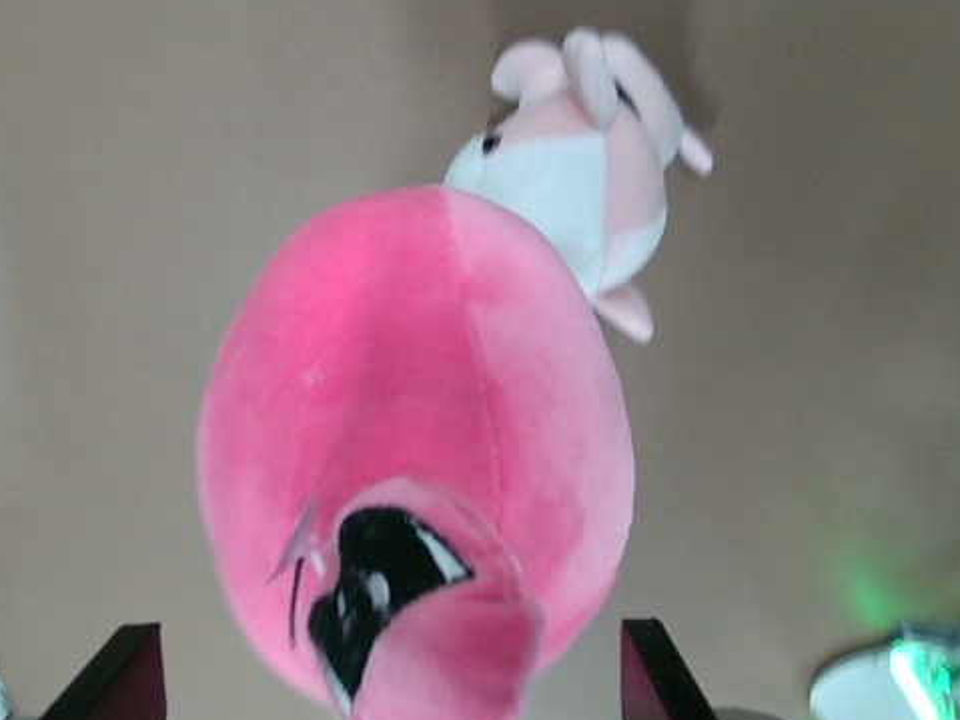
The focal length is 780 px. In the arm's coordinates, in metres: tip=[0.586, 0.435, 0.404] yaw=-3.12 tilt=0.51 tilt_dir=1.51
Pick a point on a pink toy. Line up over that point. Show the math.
Pink toy: at (419, 462)
Spot straight below the gripper: (392, 632)
Offset right in the picture ≈ 0.005 m
Offset up in the picture ≈ 0.028 m
Picture right, in the arm's axes = (cos(yaw), sin(yaw)) = (cos(-3.12), sin(-3.12)) = (-1.000, -0.022)
Picture up, in the arm's axes = (-sin(yaw), cos(yaw)) = (0.022, -1.000)
Move = offset right * picture right + offset up * picture up = 0.005 * (-1.000, -0.022) + 0.028 * (0.022, -1.000) = (-0.004, -0.028) m
New position = tip + move = (0.586, 0.435) + (-0.004, -0.028) = (0.582, 0.407) m
Distance to move = sqrt((-0.004)^2 + (-0.028)^2) = 0.028 m
Lined up before moving (within 0.02 m)? 0.028 >= 0.02, so no
